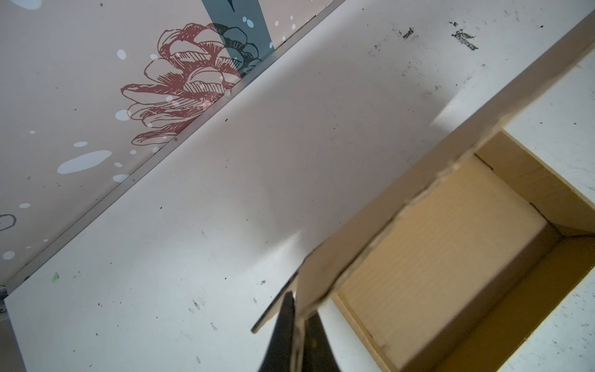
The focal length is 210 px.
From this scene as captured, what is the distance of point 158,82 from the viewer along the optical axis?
32.3 cm

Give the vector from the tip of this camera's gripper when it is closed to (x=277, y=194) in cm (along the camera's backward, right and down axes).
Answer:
(-22.7, -2.9, -3.2)

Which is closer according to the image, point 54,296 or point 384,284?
point 384,284

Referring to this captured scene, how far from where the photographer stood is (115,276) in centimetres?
31.5

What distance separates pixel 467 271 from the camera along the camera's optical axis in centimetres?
26.6

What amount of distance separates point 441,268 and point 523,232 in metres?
0.12

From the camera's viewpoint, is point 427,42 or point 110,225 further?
point 427,42

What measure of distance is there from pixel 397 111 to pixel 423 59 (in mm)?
108

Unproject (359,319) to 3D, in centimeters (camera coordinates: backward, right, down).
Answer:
(-26.4, 7.9, 16.3)

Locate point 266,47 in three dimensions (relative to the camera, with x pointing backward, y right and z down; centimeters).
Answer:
(-41.2, -5.9, -24.8)

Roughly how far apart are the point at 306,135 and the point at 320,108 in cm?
5.2

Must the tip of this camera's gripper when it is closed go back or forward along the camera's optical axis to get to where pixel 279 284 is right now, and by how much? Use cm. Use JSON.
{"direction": "forward", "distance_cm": 19.2}

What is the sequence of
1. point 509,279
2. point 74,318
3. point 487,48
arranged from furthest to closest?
point 487,48 → point 74,318 → point 509,279

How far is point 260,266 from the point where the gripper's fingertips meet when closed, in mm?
217

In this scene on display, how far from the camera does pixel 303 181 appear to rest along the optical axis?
0.32m

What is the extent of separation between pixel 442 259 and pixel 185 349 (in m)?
0.36

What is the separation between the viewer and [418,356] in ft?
0.81

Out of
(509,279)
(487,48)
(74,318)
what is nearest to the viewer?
(509,279)

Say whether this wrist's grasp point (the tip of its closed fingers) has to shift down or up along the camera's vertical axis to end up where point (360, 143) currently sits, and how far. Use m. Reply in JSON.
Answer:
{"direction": "up", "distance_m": 0.107}

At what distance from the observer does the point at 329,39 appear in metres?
0.39

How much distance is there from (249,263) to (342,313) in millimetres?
137

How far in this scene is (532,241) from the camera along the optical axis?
26.8 centimetres

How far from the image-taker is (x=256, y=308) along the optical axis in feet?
0.93

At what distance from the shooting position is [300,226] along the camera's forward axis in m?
0.31

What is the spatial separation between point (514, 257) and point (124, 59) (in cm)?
56.1

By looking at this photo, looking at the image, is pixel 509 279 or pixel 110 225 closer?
pixel 509 279

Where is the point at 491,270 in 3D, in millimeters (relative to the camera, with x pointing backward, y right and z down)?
(-263, 247, 105)
